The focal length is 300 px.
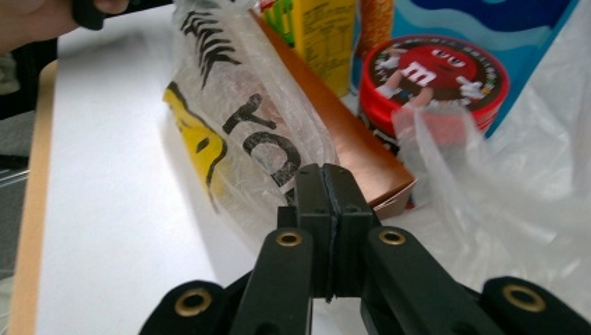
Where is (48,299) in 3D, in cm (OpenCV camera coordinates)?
(-13.5, 7.2, 16.4)

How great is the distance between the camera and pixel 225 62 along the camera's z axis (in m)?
0.170

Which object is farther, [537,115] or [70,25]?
[70,25]

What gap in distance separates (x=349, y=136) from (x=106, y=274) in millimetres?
155

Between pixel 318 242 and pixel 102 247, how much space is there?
16.3 centimetres

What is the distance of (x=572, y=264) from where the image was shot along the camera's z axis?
0.155 meters

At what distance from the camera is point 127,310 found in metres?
0.158

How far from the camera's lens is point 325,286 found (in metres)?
0.078

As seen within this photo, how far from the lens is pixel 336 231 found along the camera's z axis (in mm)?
78

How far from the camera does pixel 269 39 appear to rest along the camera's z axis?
0.201 m

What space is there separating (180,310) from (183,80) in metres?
0.166

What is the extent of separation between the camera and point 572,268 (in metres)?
0.153

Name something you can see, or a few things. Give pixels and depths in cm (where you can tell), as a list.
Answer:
- printed film (257, 140)
- brown box (363, 148): 14.0 cm

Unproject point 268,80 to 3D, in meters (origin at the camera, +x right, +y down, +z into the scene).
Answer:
(-0.014, -0.044, 0.154)

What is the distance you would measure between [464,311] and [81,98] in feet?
1.052

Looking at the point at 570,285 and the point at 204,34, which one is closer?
the point at 570,285

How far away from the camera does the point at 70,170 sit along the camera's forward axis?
219mm

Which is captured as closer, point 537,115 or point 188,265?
point 188,265
